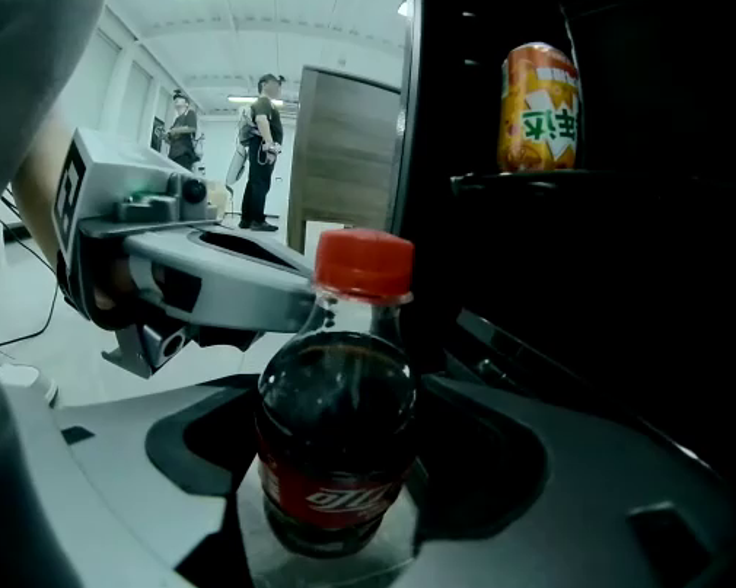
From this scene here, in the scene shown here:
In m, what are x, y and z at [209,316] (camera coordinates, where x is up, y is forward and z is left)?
(-0.013, 0.094, 0.079)

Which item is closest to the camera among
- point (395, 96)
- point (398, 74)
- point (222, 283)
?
point (222, 283)

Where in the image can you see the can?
(539, 105)

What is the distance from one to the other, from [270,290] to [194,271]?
3.9cm

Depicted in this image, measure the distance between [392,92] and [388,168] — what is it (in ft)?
0.992

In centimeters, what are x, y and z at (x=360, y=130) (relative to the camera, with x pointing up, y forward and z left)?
(56.6, 64.2, 1.4)

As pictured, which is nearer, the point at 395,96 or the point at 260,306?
the point at 260,306

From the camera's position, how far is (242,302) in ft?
0.312

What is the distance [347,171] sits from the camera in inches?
26.56

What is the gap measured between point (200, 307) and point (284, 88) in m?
5.621

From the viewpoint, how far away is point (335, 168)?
66.0 centimetres

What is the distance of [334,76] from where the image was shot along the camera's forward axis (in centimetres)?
54.2

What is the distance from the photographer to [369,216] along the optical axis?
0.755m

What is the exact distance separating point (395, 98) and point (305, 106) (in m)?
0.341

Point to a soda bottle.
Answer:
[334, 438]

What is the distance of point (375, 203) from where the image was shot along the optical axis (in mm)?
744

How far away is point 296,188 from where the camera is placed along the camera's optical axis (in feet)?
2.119

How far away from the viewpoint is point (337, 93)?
1.888 feet
